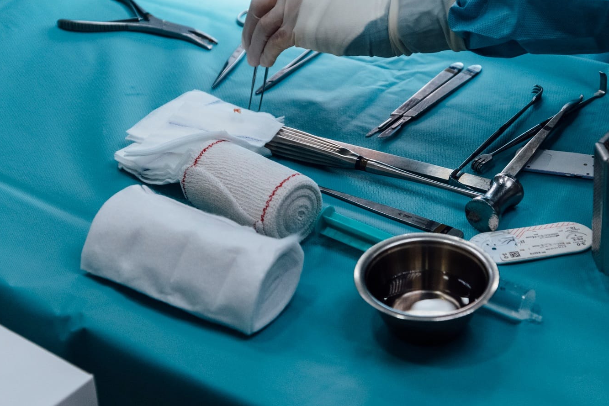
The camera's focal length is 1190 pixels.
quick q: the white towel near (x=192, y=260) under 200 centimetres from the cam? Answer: Yes
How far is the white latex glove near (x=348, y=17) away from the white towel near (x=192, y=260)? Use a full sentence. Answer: The direct distance between the white latex glove near (x=348, y=17) and the white towel near (x=192, y=260) works out to 31.0 centimetres.
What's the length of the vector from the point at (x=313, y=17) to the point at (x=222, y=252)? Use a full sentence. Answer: The real-world distance between the point at (x=313, y=17) and the point at (x=222, y=252) is approximately 29.4 centimetres.
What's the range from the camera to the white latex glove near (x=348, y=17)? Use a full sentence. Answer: From the lens, the white latex glove near (x=348, y=17) is about 110.7 centimetres away.
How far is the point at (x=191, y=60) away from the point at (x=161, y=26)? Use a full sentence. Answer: The point at (x=191, y=60) and the point at (x=161, y=26) sit about 6.7 centimetres from each other.
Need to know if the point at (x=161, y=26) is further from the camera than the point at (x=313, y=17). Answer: Yes
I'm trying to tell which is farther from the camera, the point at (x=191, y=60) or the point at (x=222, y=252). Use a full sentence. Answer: Between the point at (x=191, y=60) and the point at (x=222, y=252), the one lying at greater depth is the point at (x=191, y=60).
